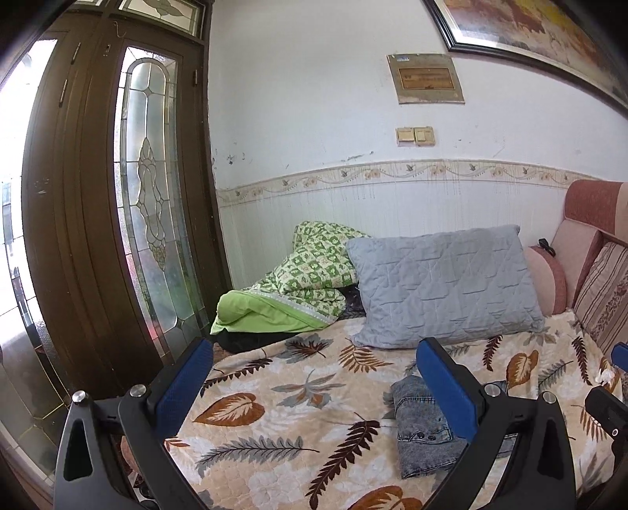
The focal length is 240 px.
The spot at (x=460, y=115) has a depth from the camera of 75.8cm.
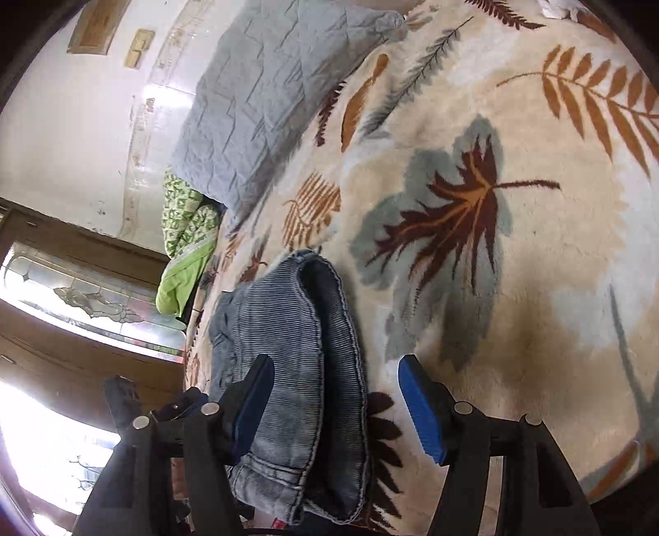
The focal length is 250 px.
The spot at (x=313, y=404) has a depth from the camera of 14.7cm.
